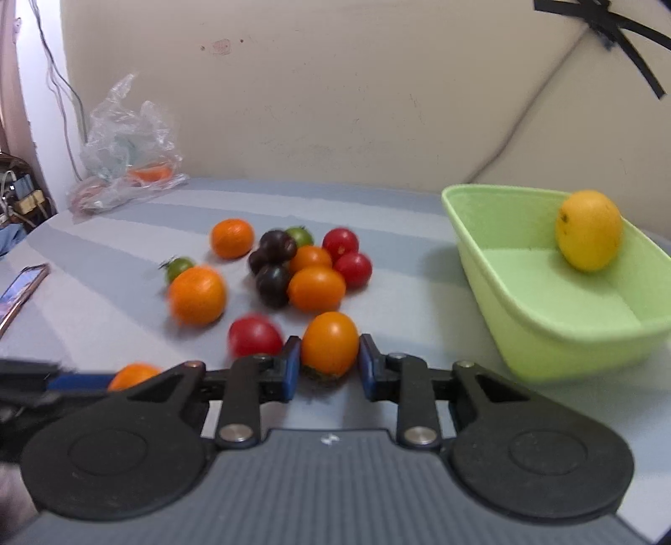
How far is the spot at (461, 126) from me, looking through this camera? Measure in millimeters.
about 313 millimeters
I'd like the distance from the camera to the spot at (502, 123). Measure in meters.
about 0.289 meters
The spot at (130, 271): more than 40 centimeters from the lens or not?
no
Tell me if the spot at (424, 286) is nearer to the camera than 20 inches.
yes
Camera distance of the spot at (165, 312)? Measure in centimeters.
about 21.4 centimeters
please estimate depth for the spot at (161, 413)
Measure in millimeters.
about 57 millimeters
